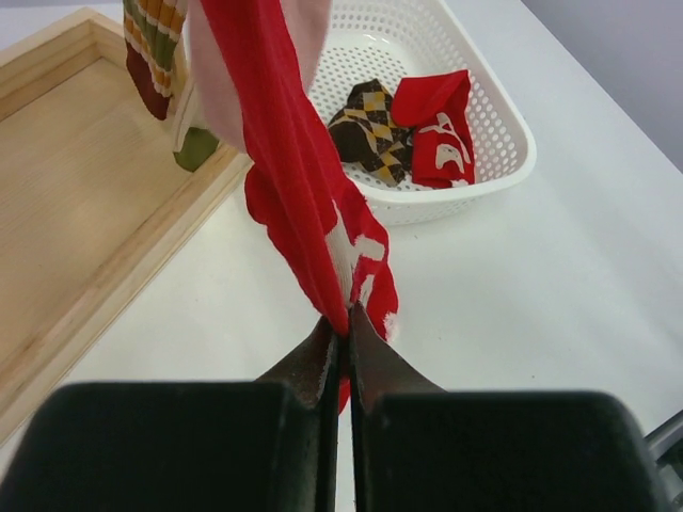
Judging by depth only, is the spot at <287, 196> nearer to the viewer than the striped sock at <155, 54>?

yep

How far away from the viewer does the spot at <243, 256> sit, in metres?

0.393 metres

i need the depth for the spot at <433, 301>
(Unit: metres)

0.412 metres

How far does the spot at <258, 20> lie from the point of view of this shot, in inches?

2.9 inches

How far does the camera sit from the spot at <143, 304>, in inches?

13.8 inches

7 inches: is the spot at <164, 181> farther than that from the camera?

yep

